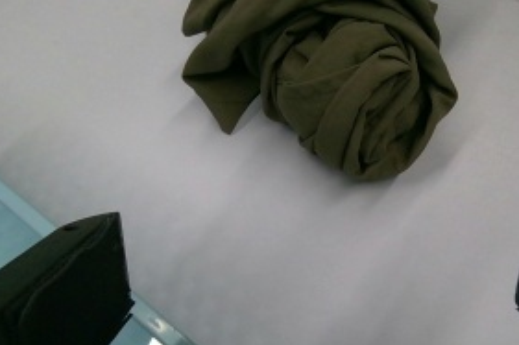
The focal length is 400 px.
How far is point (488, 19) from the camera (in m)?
0.262
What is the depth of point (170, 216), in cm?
22.0
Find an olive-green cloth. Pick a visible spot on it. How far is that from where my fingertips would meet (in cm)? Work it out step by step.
Where the fingertips would meet: at (326, 246), depth ≈ 11.4 cm
Olive-green cloth: at (338, 59), depth ≈ 17.4 cm
Ahead = object depth - fingertip depth = 17.4 - 11.4 = 6.0 cm
Right of the fingertips ≈ 1.1 cm
Down from the fingertips ≈ -7.7 cm
Straight-line distance = √(ahead² + right² + down²) = √(6.0² + 1.1² + (-7.7)²) = 9.8 cm
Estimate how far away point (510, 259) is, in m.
0.192
